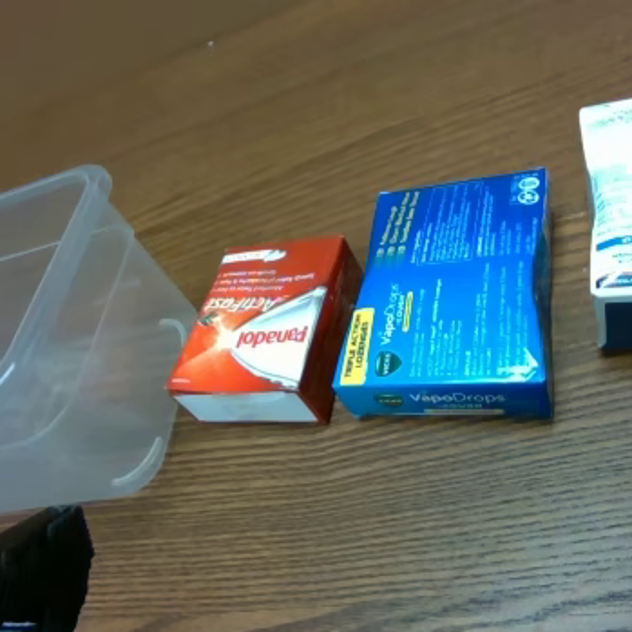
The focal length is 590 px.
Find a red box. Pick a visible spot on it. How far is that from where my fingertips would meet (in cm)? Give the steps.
Where the fingertips would meet: pixel (359, 539), depth ≈ 9.5 cm
Red box: pixel (263, 346), depth ≈ 25.8 cm
Ahead = object depth − fingertip depth = 25.8 − 9.5 = 16.3 cm
Right of the fingertips ≈ -4.2 cm
Down from the fingertips ≈ -2.5 cm
Total distance = √(ahead² + right² + down²) = √(16.3² + (-4.2)² + (-2.5)²) = 17.0 cm
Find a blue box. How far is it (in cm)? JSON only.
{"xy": [448, 335], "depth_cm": 22.4}
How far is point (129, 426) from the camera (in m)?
0.261
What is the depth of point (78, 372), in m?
0.235
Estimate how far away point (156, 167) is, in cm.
46.1
